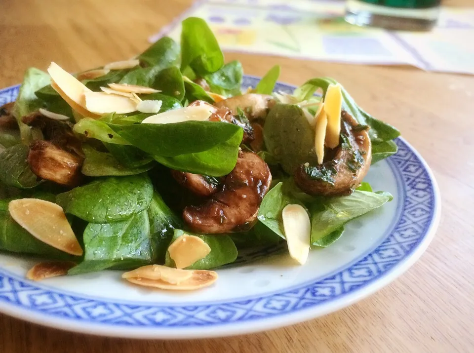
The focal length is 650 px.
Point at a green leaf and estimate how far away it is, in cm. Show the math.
Position in the image: (177, 136)
Endpoints: (112, 129), (241, 134)
Size in the image = √((241 − 112)² + (134 − 129)²) = 129 px
Physical size ≈ 3.2 cm
Distance = focal length × physical size / size in the image = 650 × 3.2 / 129 = 16.1 cm
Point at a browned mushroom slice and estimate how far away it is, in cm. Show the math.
Position in the image: (233, 199)
Endpoints: (200, 231), (266, 165)
Size in the image = √((266 − 200)² + (231 − 165)²) = 93 px
Physical size ≈ 2.5 cm
Distance = focal length × physical size / size in the image = 650 × 2.5 / 93 = 17.5 cm
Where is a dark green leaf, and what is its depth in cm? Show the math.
Position in the image: (108, 199)
Endpoints: (58, 204), (152, 192)
Size in the image = √((152 − 58)² + (204 − 192)²) = 95 px
Physical size ≈ 2.4 cm
Distance = focal length × physical size / size in the image = 650 × 2.4 / 95 = 16.4 cm
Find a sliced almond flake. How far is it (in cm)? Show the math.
Position in the image: (184, 285)
Endpoints: (128, 280), (217, 278)
Size in the image = √((217 − 128)² + (280 − 278)²) = 89 px
Physical size ≈ 2.1 cm
Distance = focal length × physical size / size in the image = 650 × 2.1 / 89 = 15.3 cm
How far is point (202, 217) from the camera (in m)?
0.171
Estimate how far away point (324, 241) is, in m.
0.174
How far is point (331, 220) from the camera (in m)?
0.176
